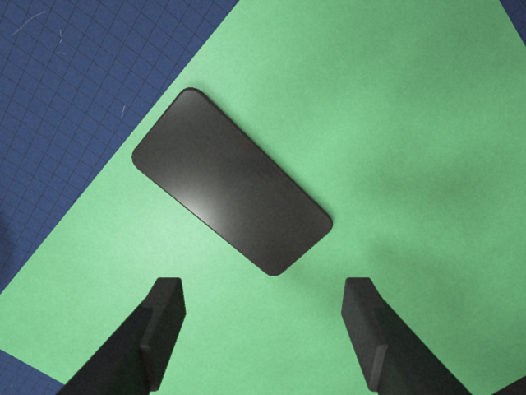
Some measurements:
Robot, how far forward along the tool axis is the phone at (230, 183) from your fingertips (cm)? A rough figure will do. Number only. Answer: 9
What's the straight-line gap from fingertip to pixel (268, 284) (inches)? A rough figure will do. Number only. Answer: 5
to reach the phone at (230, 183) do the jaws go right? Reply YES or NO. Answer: NO
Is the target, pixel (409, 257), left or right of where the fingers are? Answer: right
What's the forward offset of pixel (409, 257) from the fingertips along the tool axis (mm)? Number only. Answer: 103
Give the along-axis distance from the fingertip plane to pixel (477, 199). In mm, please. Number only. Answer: 105
